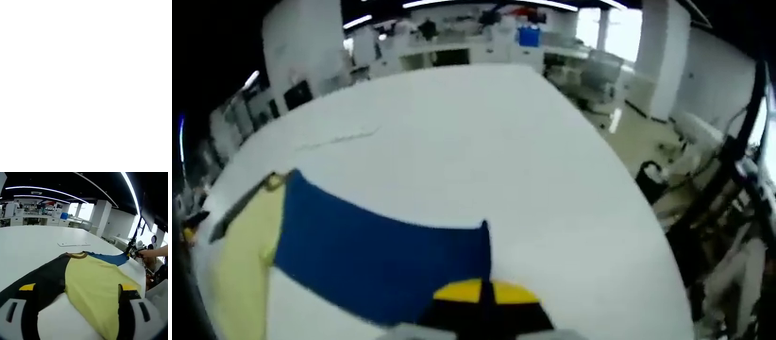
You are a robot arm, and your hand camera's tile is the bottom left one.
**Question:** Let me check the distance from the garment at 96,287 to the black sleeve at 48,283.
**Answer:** 0.168 m

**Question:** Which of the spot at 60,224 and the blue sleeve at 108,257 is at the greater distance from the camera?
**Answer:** the spot at 60,224

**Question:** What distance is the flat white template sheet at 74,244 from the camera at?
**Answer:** 0.533 m

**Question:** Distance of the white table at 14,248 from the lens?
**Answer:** 0.257 m

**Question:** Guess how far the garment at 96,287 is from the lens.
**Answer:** 0.252 m

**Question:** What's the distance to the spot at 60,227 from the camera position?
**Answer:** 0.904 m

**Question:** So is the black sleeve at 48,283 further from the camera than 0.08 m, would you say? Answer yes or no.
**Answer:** yes

